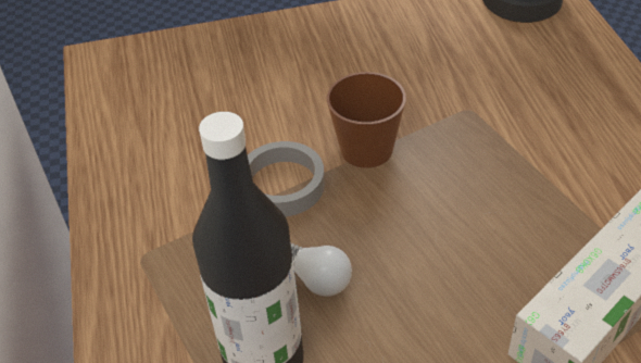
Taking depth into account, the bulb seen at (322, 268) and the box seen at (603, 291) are 264 mm apart.
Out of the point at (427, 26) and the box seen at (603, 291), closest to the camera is the box seen at (603, 291).
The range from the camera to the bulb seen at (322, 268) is 795 mm.
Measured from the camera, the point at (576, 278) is 745 mm away.
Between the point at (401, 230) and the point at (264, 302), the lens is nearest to the point at (264, 302).
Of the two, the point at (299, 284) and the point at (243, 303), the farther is the point at (299, 284).
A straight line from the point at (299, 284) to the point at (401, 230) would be 128 mm long.
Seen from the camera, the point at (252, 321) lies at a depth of 670 mm.
